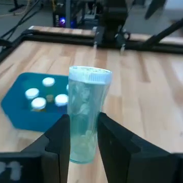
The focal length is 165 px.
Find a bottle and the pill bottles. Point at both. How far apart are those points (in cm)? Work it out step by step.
Bottle: at (84, 119), depth ≈ 10.5 cm
Pill bottles: at (37, 103), depth ≈ 32.5 cm
Gap in the image plane ≈ 7.3 cm
Depth gap = 32.5 − 10.5 = 22.0 cm
Total distance = √(gap in the image plane² + depth gap²) = √(7.3² + 22.0²) = 23.2 cm
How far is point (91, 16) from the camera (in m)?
3.319
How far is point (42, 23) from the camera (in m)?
3.751
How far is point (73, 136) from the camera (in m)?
0.110
